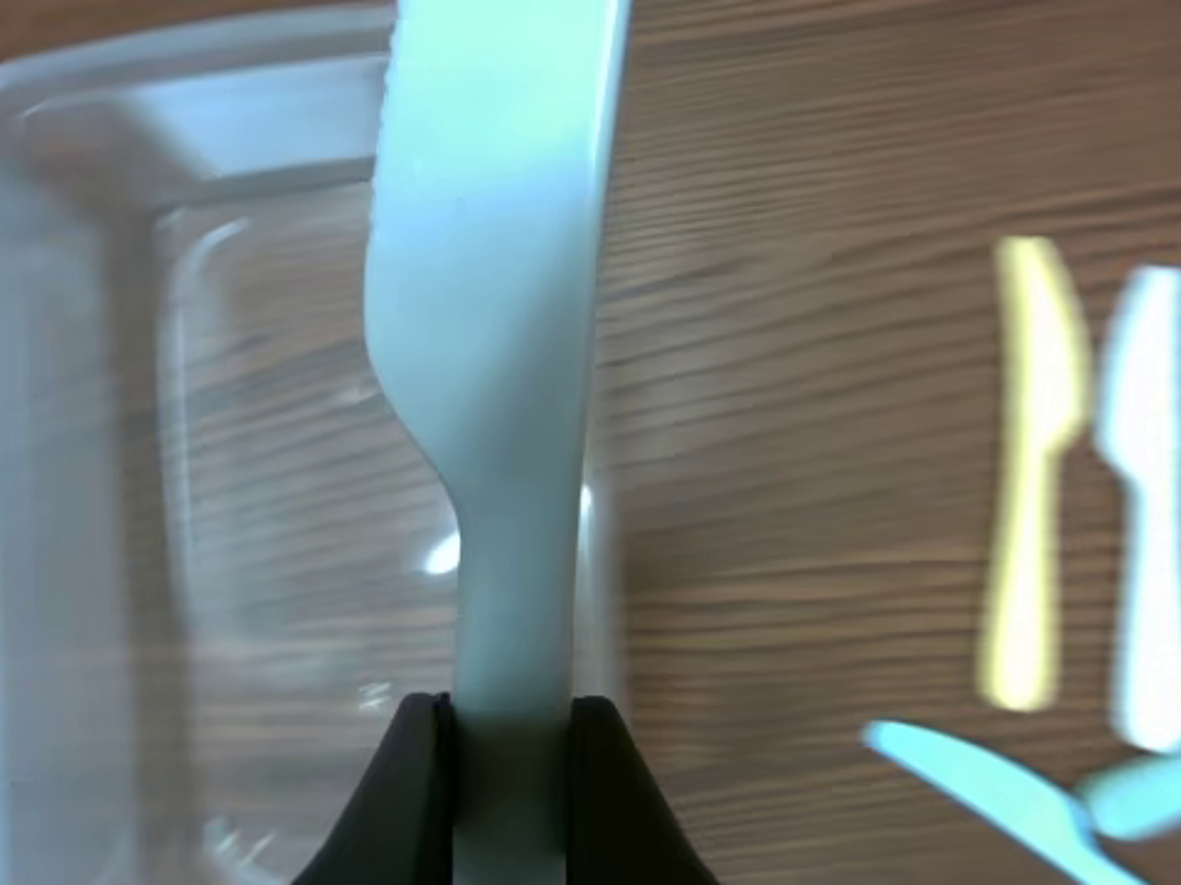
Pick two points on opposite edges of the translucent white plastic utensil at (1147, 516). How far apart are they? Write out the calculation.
Actual span ≈ 17.7 cm
Opposite edges: (1143, 269), (1152, 751)
Apparent span = √((1152 - 1143)² + (751 - 269)²) = 482 px
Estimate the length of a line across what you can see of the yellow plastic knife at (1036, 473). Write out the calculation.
Actual span ≈ 17.5 cm
Opposite edges: (1025, 709), (1047, 243)
Apparent span = √((1047 - 1025)² + (709 - 243)²) = 467 px
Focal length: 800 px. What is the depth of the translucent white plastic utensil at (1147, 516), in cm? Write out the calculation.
Distance from the camera = focal length · actual span / apparent span = 800 · 17.7 / 482 = 29.4 cm
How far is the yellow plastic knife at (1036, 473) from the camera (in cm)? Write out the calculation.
Distance from the camera = focal length · actual span / apparent span = 800 · 17.5 / 467 = 30.0 cm
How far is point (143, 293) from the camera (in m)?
0.34
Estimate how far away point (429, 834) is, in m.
0.06
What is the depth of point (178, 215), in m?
0.33
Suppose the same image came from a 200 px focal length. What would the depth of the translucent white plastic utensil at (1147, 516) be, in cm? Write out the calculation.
Distance from the camera = focal length · actual span / apparent span = 200 · 17.7 / 482 = 7.3 cm
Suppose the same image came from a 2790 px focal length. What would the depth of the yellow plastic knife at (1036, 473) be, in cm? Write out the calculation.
Distance from the camera = focal length · actual span / apparent span = 2790 · 17.5 / 467 = 104.6 cm
